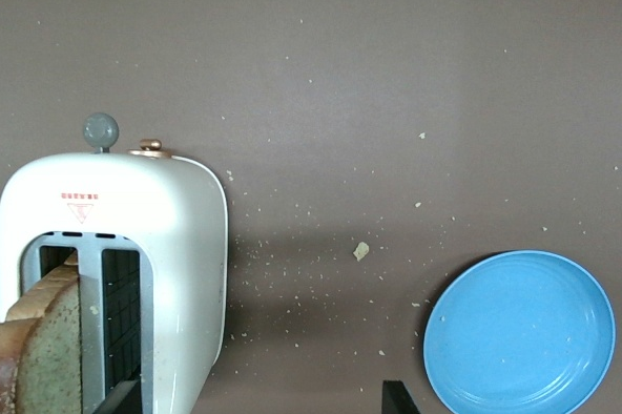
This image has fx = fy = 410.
To stack the toaster at (140, 212) on top of the brown slice at (27, 378), which way across the picture must the toaster at (140, 212) be moved, left or right? left
If you traced a finger across the picture starting from its left side, would it hit the toaster at (140, 212) after the brown slice at (27, 378)? yes
If this photo were flipped upside down, would the grey knob at (100, 130) appear below the toaster at (140, 212)? yes
Measuring distance in pixels from the image's bottom edge, which of the toaster at (140, 212) or the brown slice at (27, 378) is closer? the brown slice
If I widen the canvas only on the side opposite where the grey knob at (100, 130) lies relative to the gripper, do I extend the right or left edge? right
